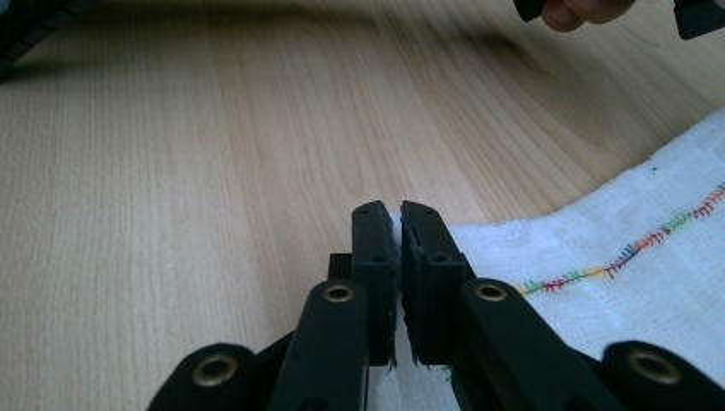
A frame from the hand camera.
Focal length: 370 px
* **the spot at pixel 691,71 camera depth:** 23.1 cm
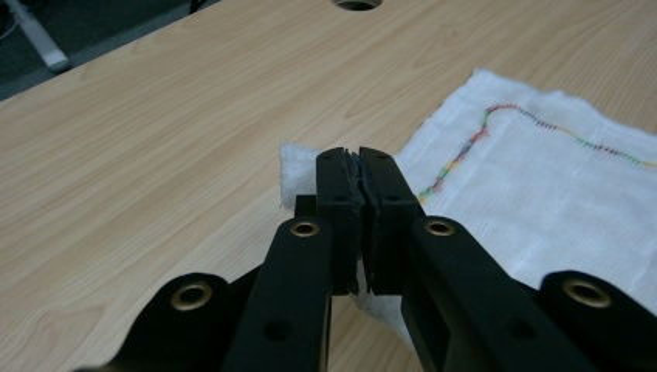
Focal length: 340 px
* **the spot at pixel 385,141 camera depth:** 21.4 cm
